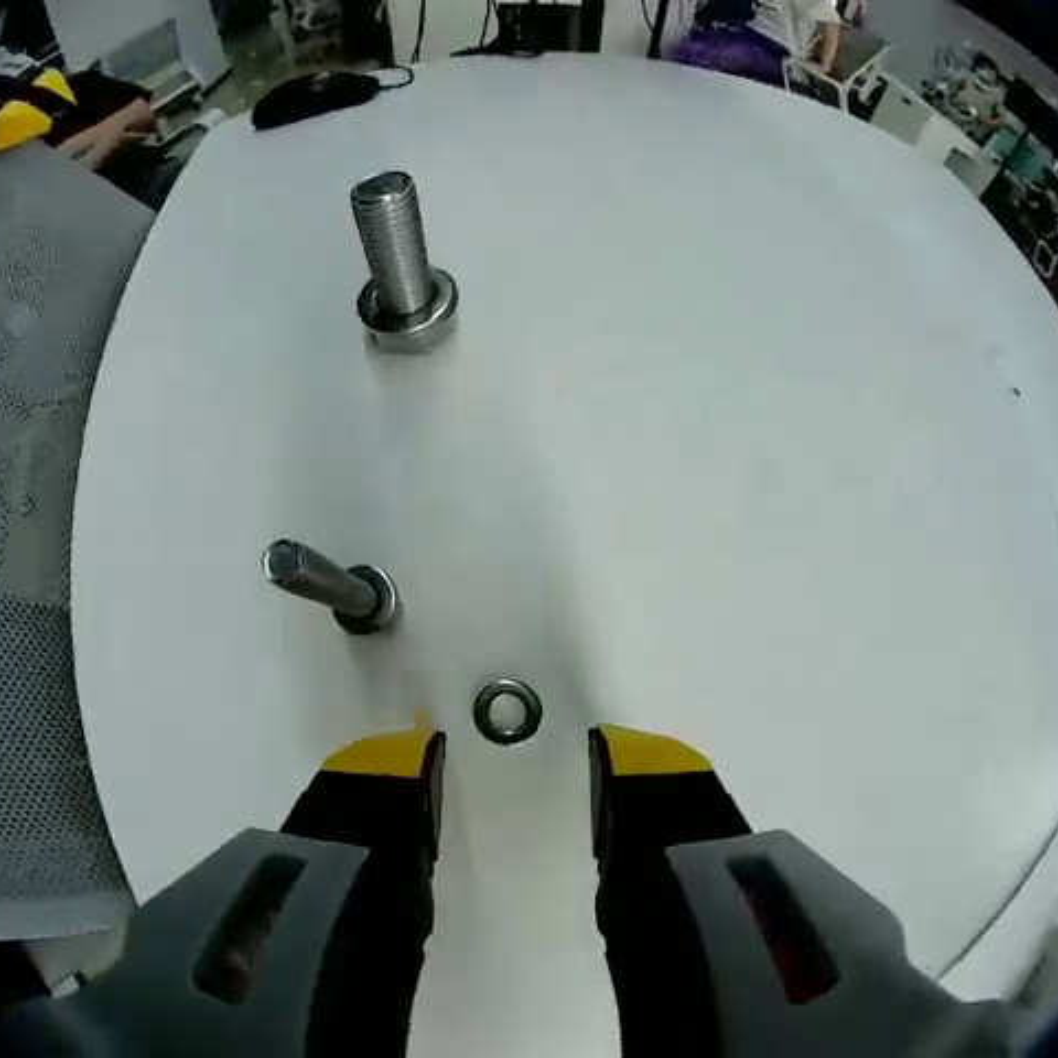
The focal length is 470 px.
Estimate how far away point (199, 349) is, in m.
0.170
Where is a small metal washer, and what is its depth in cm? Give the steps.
Position in the image: (508, 710)
Opposite edges: (472, 713), (543, 713)
Size in pixels = 543 - 472 = 71 px
Physical size ≈ 2.0 cm
Distance = focal length · physical size / size in pixels = 470 · 2.0 / 71 = 13.2 cm
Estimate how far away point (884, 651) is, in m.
0.129
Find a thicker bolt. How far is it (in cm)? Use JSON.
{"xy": [400, 261], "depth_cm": 12.5}
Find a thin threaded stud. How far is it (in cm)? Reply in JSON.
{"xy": [329, 587], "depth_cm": 9.3}
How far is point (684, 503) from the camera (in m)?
0.146
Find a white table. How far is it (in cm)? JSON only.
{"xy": [776, 441], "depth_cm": 15.3}
